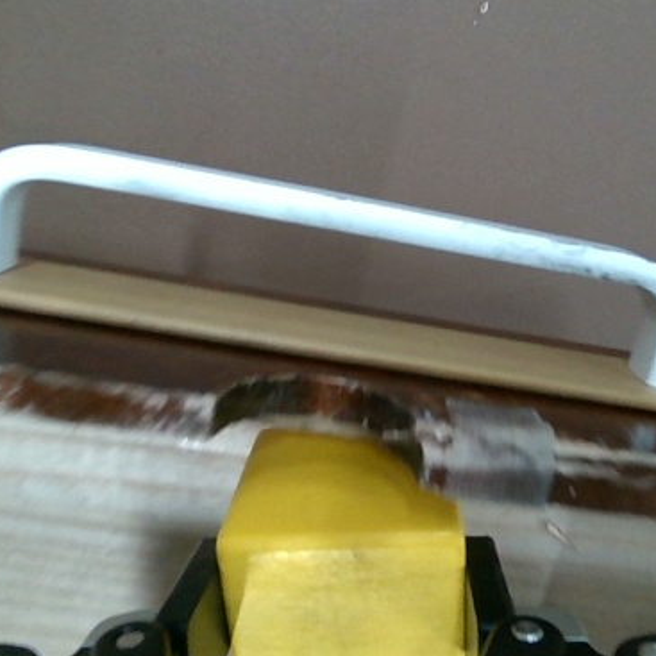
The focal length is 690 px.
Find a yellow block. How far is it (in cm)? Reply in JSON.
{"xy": [344, 606], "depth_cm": 13.9}
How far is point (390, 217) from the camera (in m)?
0.149
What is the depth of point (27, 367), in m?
0.120
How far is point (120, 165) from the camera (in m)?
0.140
